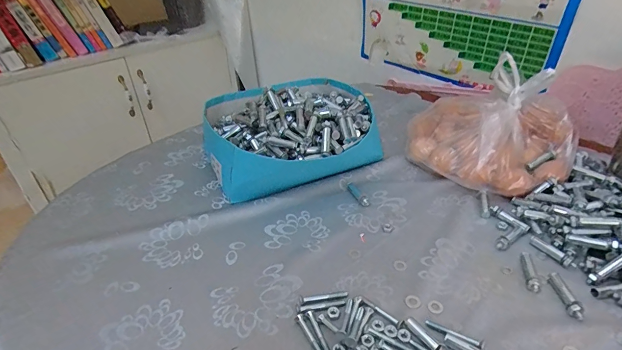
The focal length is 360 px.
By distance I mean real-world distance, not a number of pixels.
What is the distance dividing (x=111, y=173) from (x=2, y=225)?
1.06m

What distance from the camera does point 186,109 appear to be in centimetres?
141.8

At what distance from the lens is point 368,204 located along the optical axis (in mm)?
541

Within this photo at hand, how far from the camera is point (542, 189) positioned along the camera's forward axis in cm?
52.4

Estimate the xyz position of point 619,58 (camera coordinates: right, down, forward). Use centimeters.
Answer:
(50.9, -19.3, 59.7)

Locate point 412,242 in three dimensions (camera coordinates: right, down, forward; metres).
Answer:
(0.133, 0.089, 0.475)

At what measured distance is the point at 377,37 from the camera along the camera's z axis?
0.93 metres

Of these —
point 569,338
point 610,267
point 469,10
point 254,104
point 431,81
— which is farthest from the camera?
point 431,81

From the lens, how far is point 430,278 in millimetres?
428

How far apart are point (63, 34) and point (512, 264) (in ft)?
4.33

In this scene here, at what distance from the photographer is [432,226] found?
0.50 meters

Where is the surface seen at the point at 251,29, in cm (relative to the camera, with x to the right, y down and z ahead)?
(-21.4, -52.3, 129.9)

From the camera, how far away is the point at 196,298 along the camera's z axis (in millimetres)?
417

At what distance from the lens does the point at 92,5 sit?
1083mm

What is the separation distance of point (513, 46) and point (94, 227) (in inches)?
31.37

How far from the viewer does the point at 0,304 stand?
0.42m

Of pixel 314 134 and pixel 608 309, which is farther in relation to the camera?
pixel 314 134

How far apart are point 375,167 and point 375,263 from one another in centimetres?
21.2

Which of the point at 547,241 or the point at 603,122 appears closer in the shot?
the point at 547,241

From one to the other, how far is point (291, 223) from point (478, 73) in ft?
1.81

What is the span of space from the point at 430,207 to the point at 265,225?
0.794 feet

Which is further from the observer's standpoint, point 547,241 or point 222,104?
point 222,104

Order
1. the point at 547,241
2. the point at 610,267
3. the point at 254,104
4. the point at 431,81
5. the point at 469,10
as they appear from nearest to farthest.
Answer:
1. the point at 610,267
2. the point at 547,241
3. the point at 254,104
4. the point at 469,10
5. the point at 431,81
